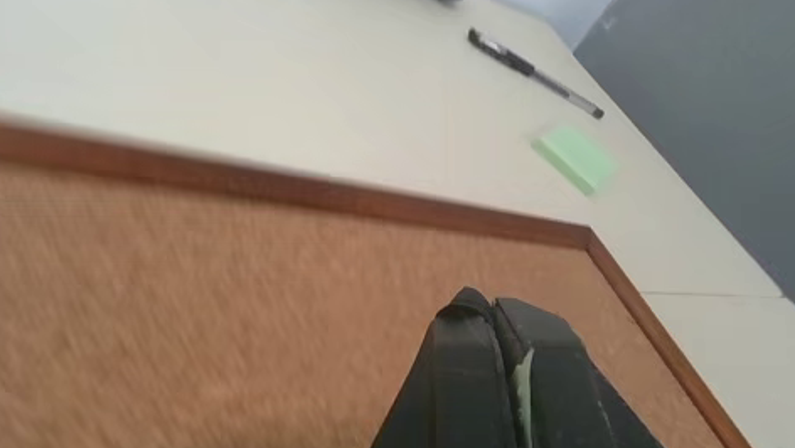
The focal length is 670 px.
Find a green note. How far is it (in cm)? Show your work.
Pixel: (565, 147)
Edges: (549, 132), (603, 180)
Apparent size = sqrt((603 - 549)**2 + (180 - 132)**2) = 72 px
True size ~ 5.1 cm
Distance = focal length * true size / apparent size = 670 * 5.1 / 72 = 47.5 cm
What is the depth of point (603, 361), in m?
0.28
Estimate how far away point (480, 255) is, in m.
0.28
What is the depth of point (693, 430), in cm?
27.8
